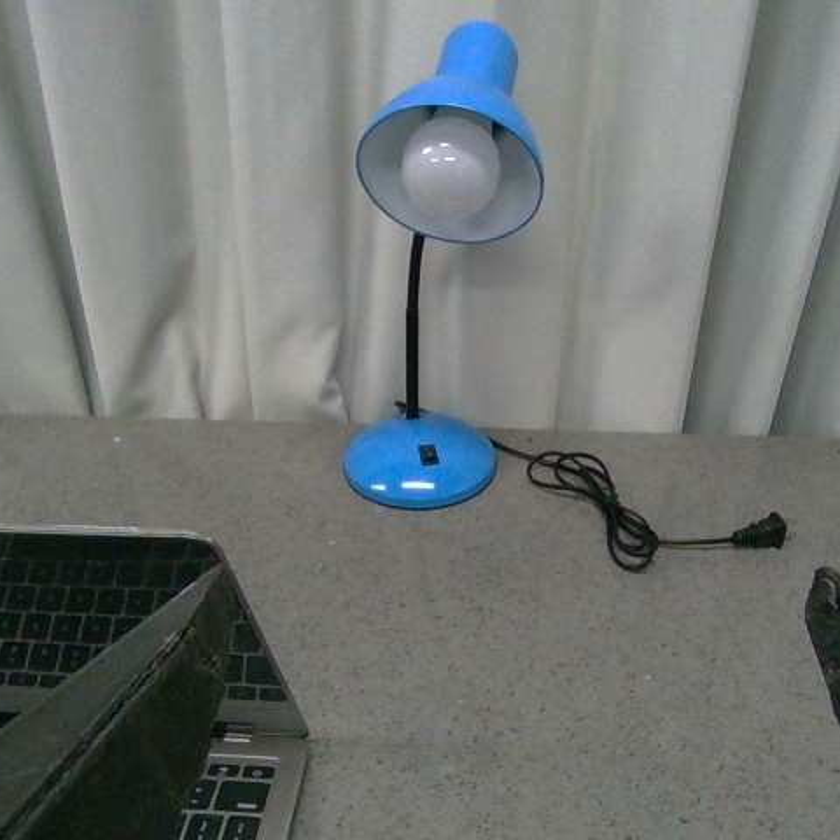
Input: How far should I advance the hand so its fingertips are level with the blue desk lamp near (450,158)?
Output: About 359 millimetres
